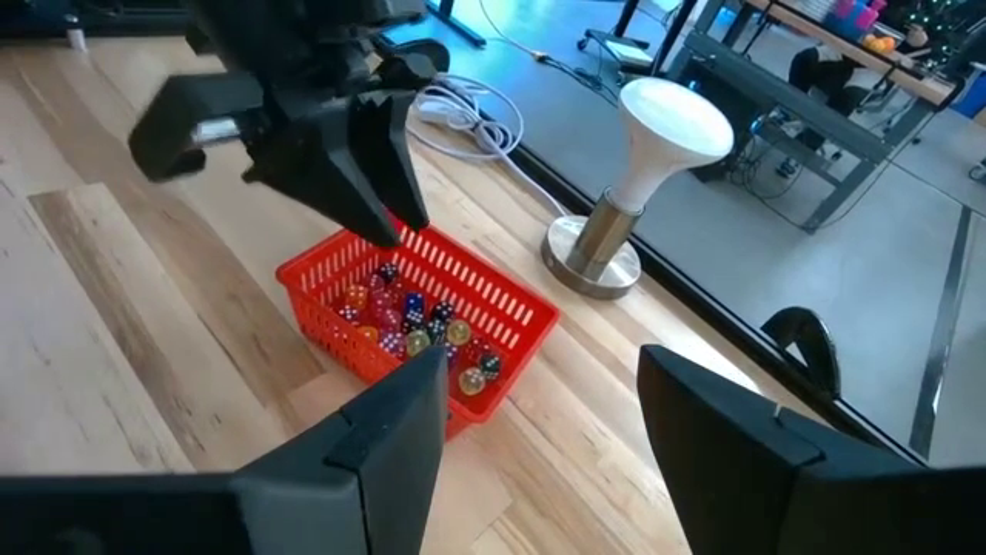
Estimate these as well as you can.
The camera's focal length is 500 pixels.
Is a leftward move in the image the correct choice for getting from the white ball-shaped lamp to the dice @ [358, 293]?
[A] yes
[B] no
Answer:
[A] yes
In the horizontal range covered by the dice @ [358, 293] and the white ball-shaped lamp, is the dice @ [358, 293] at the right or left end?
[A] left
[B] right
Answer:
[A] left
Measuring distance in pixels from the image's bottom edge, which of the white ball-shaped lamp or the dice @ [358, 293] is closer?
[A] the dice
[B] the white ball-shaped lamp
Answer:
[A] the dice
